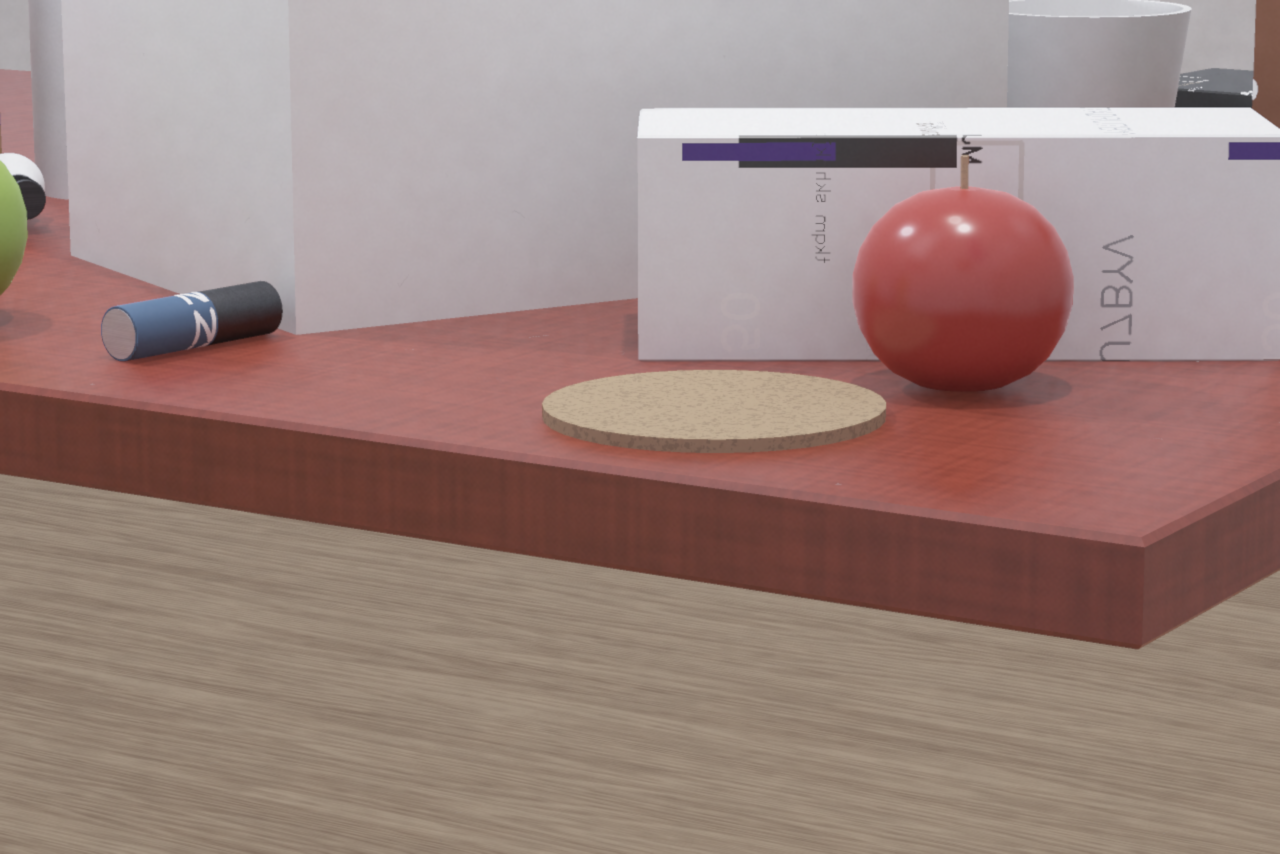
what is distance of the box at [823, 179] to the camera
1) 56.4 centimetres
2) 28.8 centimetres
3) 14.7 centimetres
4) 110.5 centimetres
Answer: 4
Between the spot at pixel [46, 12] and the battery at [191, 320], which is at greater depth?
1) the spot at pixel [46, 12]
2) the battery at [191, 320]
Answer: 1
Given the spot at pixel [226, 155] and the coaster at [714, 411], return the one farther from the camera.
1) the coaster at [714, 411]
2) the spot at pixel [226, 155]
Answer: 2
Which is farther from the spot the photo was taken from, the spot at pixel [1246, 72] or the spot at pixel [393, 50]?
1) the spot at pixel [1246, 72]
2) the spot at pixel [393, 50]
Answer: 1
From the camera, how far is the spot at pixel [862, 45]?
1) 346.3 centimetres
2) 126.8 centimetres
3) 76.8 centimetres
4) 209.6 centimetres
Answer: 2
how far away is the spot at pixel [156, 74] from the camera in this shot
1) 246.0 centimetres
2) 124.5 centimetres
Answer: 2
camera to the spot at pixel [917, 335] distance pls
1) 26.1 centimetres
2) 52.1 centimetres
3) 104.2 centimetres
4) 13.1 centimetres
Answer: 3
